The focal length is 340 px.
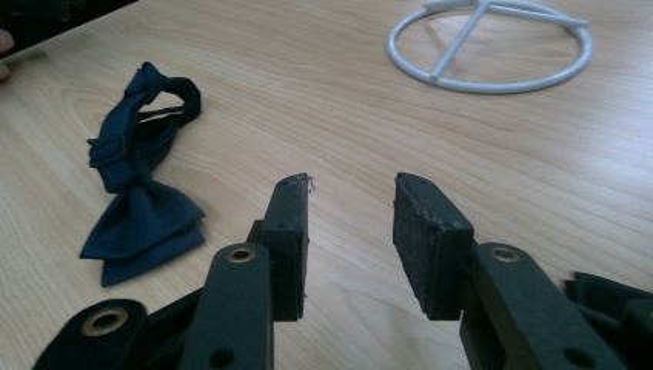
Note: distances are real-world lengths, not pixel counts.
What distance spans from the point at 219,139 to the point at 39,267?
11.1 centimetres

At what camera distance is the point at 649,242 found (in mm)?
132

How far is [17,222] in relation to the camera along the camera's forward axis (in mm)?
185

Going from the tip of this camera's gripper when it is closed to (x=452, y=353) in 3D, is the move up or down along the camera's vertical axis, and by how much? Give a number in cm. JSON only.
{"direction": "down", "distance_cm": 5.1}

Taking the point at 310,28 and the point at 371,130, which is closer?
the point at 371,130

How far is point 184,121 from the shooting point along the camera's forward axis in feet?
0.736

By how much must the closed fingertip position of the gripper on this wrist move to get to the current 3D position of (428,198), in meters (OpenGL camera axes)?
(0.017, 0.003, 0.028)

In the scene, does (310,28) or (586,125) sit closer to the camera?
(586,125)

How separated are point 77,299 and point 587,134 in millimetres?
260

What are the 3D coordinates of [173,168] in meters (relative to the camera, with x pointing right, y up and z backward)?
(-0.090, 0.009, -0.198)

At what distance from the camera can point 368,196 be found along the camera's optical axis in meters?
0.165

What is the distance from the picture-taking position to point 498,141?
17.9 centimetres

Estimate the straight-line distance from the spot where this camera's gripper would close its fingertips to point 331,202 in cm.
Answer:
5.3

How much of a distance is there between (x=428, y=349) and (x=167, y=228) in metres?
0.123

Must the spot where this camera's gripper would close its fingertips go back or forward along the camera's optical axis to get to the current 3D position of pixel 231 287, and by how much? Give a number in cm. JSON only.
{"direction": "back", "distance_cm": 5.5}

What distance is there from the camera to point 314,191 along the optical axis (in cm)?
17.1

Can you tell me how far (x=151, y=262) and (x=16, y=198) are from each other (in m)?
0.121

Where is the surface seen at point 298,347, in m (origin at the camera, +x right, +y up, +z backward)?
(-0.010, -0.060, -0.122)

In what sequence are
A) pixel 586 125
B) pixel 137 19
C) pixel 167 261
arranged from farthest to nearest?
1. pixel 137 19
2. pixel 586 125
3. pixel 167 261

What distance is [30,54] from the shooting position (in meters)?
0.352

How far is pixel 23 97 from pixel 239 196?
0.255 m

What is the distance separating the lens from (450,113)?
0.649ft

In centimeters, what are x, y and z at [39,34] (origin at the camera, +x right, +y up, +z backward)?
(-31.7, 16.6, -36.9)

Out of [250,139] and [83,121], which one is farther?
[83,121]

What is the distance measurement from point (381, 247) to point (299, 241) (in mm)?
79

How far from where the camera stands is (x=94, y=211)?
0.183m

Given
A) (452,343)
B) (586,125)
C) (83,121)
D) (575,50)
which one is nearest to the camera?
(452,343)
